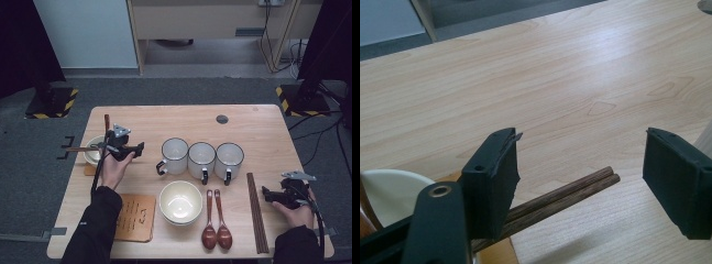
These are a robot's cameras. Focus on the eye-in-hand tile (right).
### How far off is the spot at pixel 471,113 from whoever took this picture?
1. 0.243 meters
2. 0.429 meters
1. 0.243 meters

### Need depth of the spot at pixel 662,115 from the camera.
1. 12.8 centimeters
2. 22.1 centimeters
2. 22.1 centimeters

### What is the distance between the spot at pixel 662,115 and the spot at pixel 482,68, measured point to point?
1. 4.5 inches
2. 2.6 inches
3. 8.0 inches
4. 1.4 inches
3. 8.0 inches

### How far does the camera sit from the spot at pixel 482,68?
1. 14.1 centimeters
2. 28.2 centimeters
2. 28.2 centimeters

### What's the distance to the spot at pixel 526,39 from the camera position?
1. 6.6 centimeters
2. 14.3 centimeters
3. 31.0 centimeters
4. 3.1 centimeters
3. 31.0 centimeters

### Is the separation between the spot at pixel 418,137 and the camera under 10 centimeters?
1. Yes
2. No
2. No

